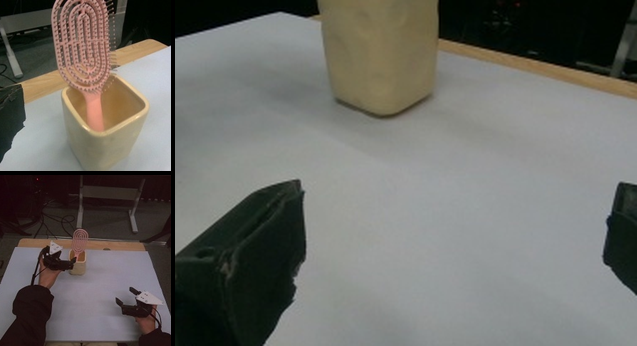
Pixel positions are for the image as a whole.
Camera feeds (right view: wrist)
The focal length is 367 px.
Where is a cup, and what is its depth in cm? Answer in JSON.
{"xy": [378, 49], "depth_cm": 28.7}
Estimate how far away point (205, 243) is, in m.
0.063
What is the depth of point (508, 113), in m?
0.339
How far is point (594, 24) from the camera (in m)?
1.515
